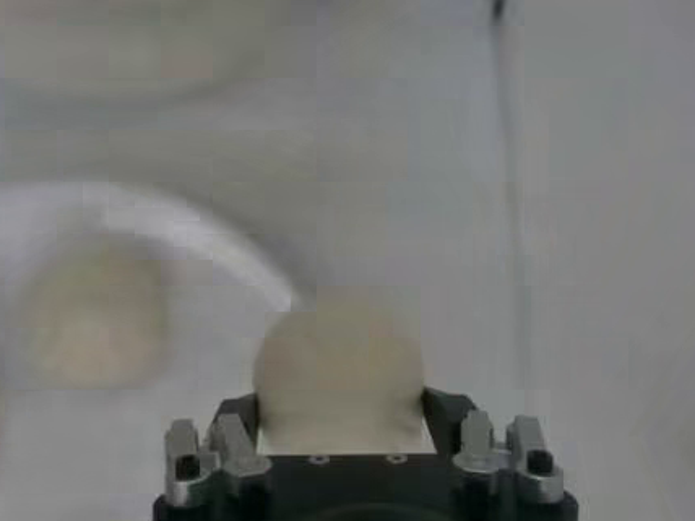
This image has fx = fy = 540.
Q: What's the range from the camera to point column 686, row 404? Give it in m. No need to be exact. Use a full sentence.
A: In this image, the depth of point column 686, row 404 is roughly 0.45 metres.
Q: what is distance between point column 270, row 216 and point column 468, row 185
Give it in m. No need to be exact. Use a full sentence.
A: The real-world distance between point column 270, row 216 and point column 468, row 185 is approximately 0.16 metres.
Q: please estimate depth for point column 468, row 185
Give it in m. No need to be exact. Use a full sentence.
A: Relative to the camera, point column 468, row 185 sits at a depth of 0.42 metres.
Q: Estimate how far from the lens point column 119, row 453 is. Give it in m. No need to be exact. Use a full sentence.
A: Measured from the camera, point column 119, row 453 is 0.30 metres away.
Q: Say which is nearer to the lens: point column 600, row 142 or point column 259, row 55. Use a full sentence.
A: Of point column 600, row 142 and point column 259, row 55, the camera is closer to point column 259, row 55.
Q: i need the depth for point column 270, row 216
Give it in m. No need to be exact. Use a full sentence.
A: Looking through the camera, point column 270, row 216 is about 0.36 metres away.
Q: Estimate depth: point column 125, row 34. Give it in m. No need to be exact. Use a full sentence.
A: Point column 125, row 34 lies at roughly 0.35 metres from the camera.
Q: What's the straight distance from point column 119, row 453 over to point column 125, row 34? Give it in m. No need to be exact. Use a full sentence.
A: Point column 119, row 453 and point column 125, row 34 sit about 0.27 metres from each other.
